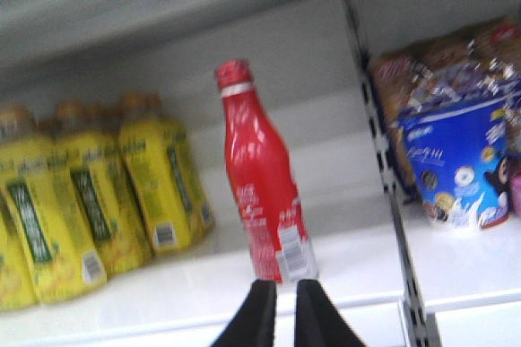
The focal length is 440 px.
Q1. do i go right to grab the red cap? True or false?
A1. false

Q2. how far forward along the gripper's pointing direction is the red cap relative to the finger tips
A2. around 24.1 centimetres

